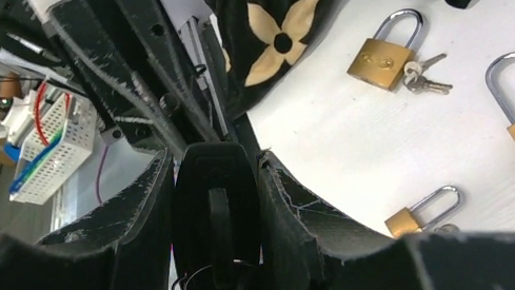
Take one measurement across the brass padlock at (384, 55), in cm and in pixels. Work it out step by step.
True size ≈ 10.2 cm
Opposite edges: (369, 82), (413, 9)
Size in the image = √((413 − 369)² + (82 − 9)²) = 85 px
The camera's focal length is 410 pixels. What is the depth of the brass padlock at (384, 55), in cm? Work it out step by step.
Distance from the camera = focal length × true size ÷ size in the image = 410 × 10.2 ÷ 85 = 49.2 cm
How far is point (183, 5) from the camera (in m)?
0.885
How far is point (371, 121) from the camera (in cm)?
47.1
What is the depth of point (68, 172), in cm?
101.8
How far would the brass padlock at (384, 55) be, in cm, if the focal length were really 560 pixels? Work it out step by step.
Distance from the camera = focal length × true size ÷ size in the image = 560 × 10.2 ÷ 85 = 67.2 cm
